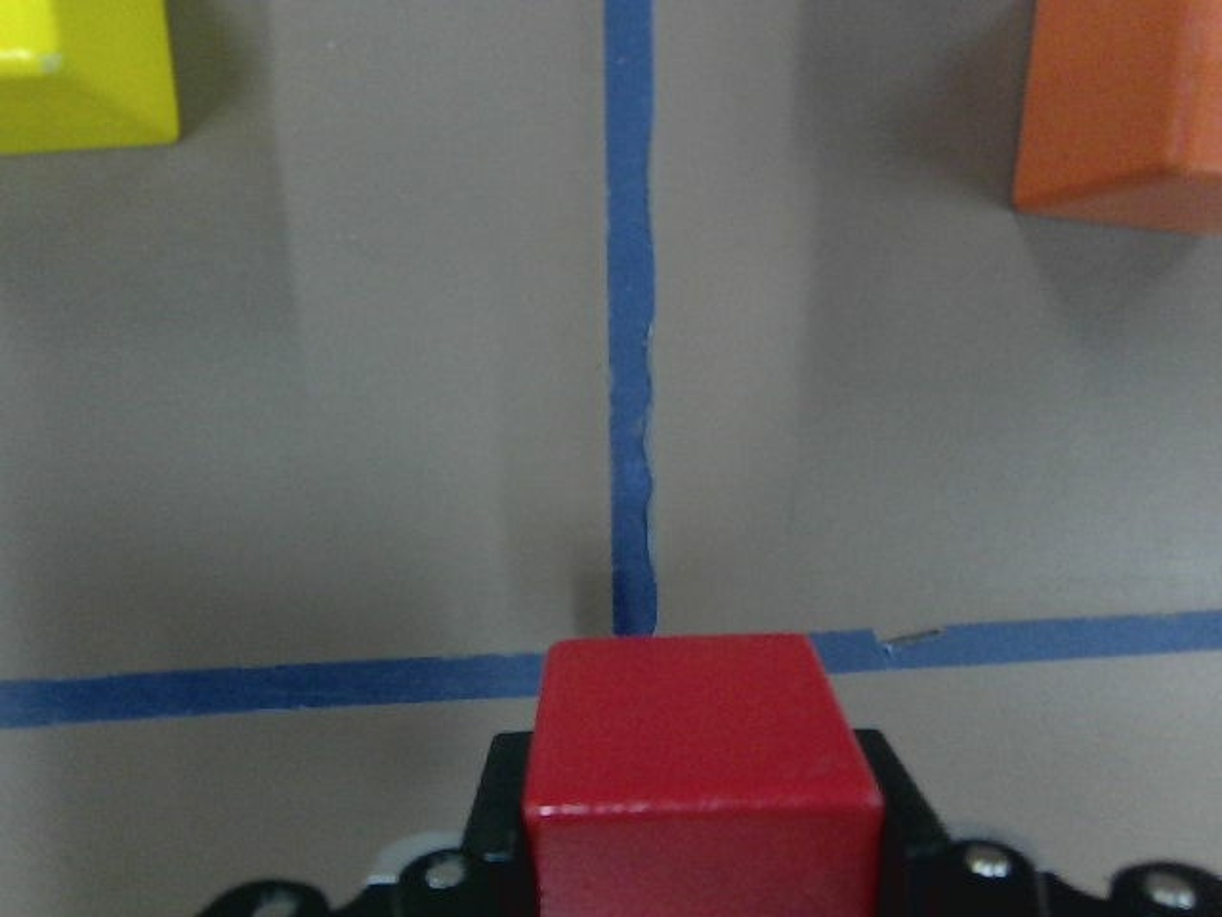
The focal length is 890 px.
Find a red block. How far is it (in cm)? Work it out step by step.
Location: (701, 784)
Edges: (527, 775), (871, 775)
Size in pixels = 871 - 527 = 344 px
Actual size: about 5.1 cm
Depth = focal length * actual size / size in pixels = 890 * 5.1 / 344 = 13.2 cm
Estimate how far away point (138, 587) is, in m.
0.179
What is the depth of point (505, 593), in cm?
18.8
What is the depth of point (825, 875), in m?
0.128
